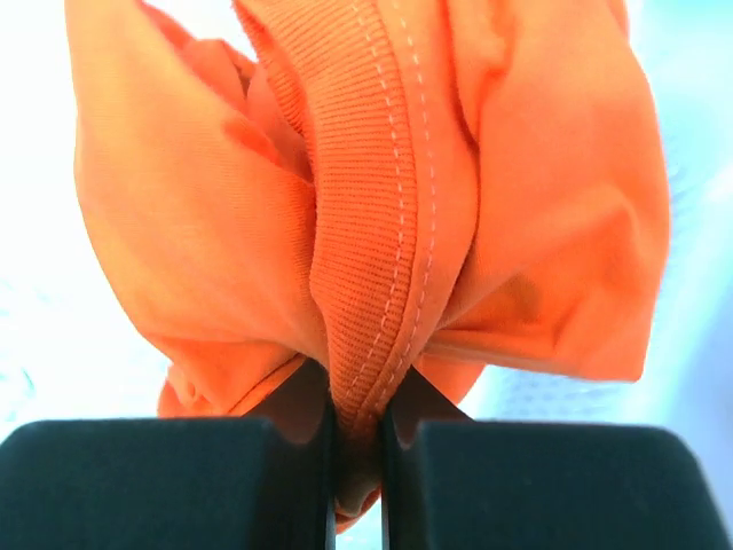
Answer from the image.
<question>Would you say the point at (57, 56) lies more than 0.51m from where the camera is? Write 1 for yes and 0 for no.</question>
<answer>0</answer>
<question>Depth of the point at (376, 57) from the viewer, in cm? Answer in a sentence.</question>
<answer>In camera coordinates, the point at (376, 57) has a depth of 7.9cm.</answer>
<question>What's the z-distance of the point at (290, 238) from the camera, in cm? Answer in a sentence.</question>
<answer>Along the camera's viewing axis, the point at (290, 238) is 9.9cm out.</answer>
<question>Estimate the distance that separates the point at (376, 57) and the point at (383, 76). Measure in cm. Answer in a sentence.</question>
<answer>The real-world distance between the point at (376, 57) and the point at (383, 76) is approximately 0.3cm.</answer>
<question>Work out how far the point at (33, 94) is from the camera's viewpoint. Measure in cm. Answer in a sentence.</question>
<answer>The z-distance from the camera to the point at (33, 94) is 27.9cm.</answer>
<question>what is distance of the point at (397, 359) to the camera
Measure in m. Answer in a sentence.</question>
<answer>The depth of the point at (397, 359) is 0.086m.</answer>
